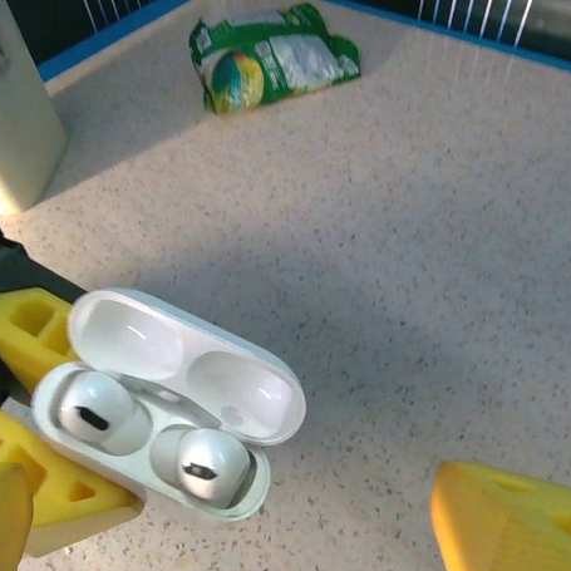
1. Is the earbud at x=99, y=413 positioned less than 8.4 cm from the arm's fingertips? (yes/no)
Yes
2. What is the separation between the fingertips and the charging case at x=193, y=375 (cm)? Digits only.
3.1
